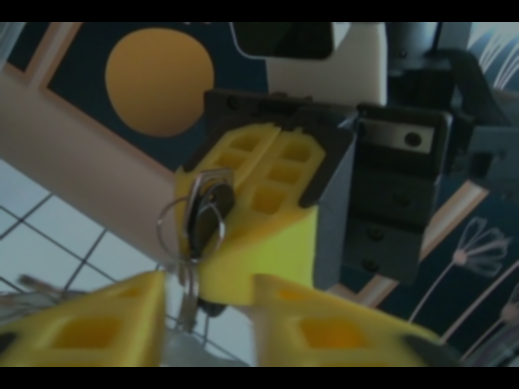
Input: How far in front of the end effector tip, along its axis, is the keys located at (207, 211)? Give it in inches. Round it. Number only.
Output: 1
